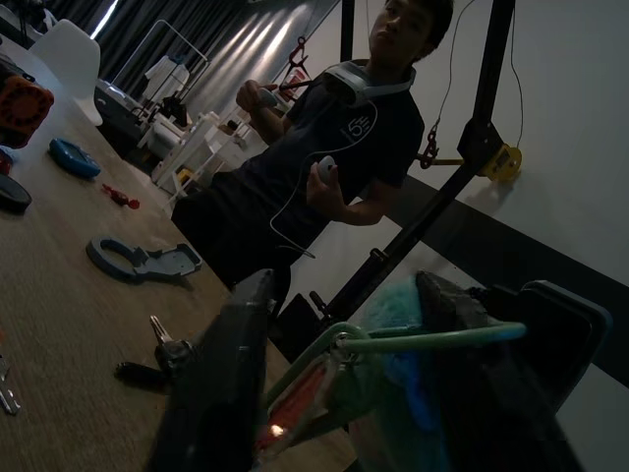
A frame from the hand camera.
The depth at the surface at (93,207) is 18.2 inches.
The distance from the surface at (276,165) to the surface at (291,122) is 9.3 inches.
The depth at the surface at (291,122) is 47.3 inches.
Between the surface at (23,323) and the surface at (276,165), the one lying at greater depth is the surface at (276,165).
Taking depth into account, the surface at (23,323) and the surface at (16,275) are 1.8 inches apart.
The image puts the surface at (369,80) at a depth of 42.6 inches.
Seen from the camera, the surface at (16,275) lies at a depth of 10.9 inches.
